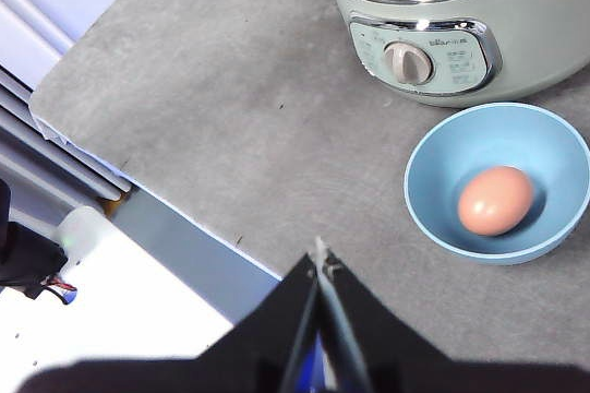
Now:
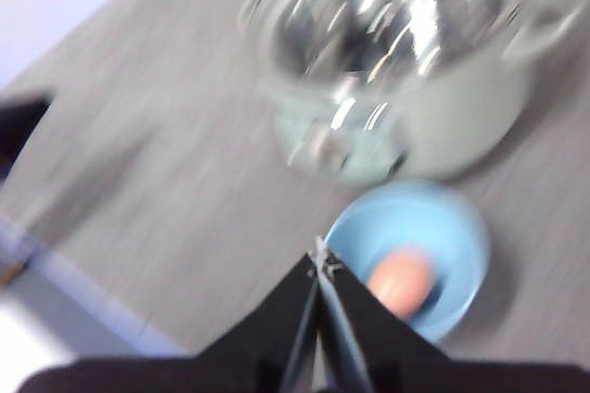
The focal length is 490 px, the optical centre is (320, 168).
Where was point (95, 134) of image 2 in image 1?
[175, 69]
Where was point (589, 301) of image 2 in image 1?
out of view
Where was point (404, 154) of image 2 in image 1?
[497, 66]
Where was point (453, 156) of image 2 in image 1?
[554, 64]
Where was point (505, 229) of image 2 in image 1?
out of view
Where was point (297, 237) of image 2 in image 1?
[379, 161]
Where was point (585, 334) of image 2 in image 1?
out of view
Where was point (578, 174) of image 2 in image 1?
out of view
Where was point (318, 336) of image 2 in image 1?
on the gripper
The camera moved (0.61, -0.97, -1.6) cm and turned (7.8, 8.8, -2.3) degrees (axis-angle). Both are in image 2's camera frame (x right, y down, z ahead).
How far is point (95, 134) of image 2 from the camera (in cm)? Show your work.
Match in image 1: (175, 69)
Lens distortion: small
Corrected for the turn = (175, 69) rotated by (-7.8, -8.8, 2.3) degrees = (95, 126)
Parallax in y = 126 − 134 = -8 px, too small to triangulate
Depth by eye ≈ 65.6 cm
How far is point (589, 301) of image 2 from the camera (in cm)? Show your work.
Match in image 1: out of view, so can't triangulate
Depth by eye ≈ 35.6 cm
